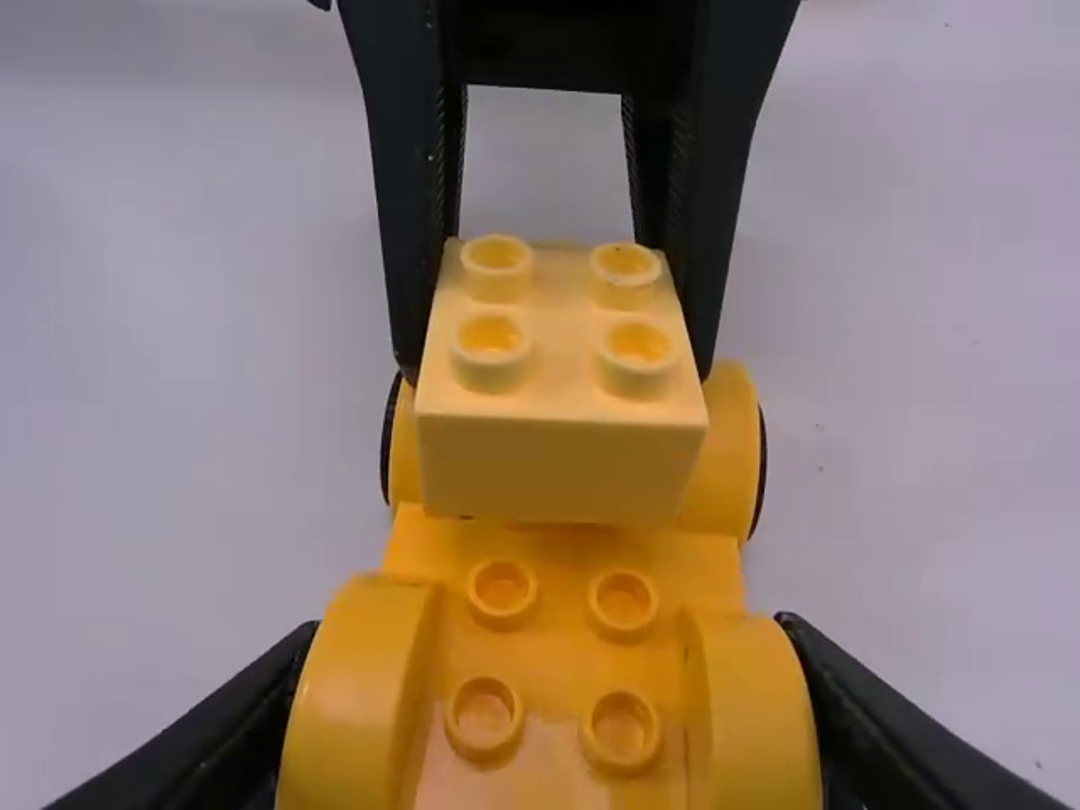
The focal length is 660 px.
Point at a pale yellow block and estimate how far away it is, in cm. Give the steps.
Position in the image: (562, 458)
Edges: (420, 372), (701, 390)
Size in the image = sqrt((701 - 420)^2 + (390 - 372)^2) = 282 px
Actual size ≈ 3.4 cm
Depth = focal length * actual size / size in the image = 660 * 3.4 / 282 = 8.0 cm
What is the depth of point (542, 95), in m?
0.257
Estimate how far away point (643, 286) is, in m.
0.087
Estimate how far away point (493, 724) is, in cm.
7.8
